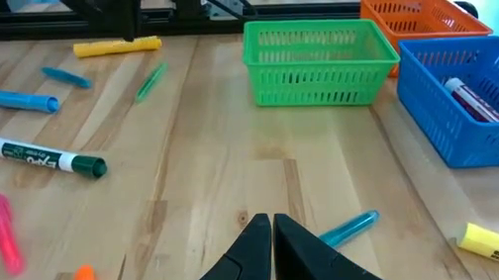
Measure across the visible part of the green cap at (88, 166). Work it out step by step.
Real size ≈ 2.9 cm
Edges: (71, 165), (106, 168)
Size in pixels = sqrt((106 - 71)^2 + (168 - 165)^2) = 35 px
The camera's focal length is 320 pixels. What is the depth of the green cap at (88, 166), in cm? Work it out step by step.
Distance from the camera = focal length * real size / size in pixels = 320 * 2.9 / 35 = 26.5 cm
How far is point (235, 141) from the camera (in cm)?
31.4
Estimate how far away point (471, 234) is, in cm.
21.3
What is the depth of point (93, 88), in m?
0.396
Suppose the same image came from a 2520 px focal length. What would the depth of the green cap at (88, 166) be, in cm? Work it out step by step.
Distance from the camera = focal length * real size / size in pixels = 2520 * 2.9 / 35 = 208.8 cm
